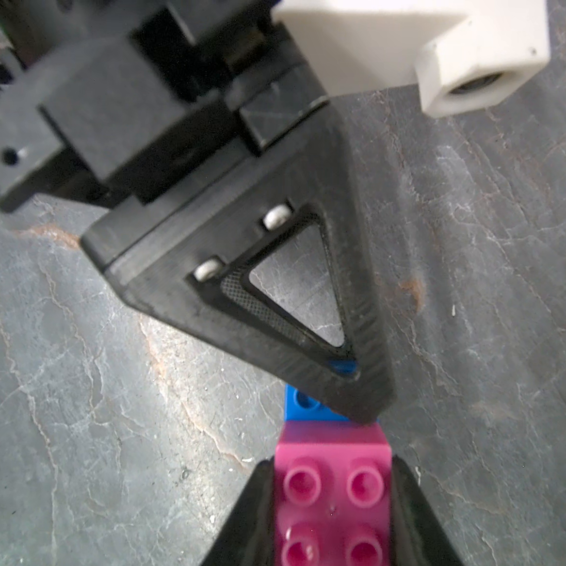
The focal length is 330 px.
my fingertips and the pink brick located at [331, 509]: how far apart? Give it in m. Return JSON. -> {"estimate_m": 0.011}
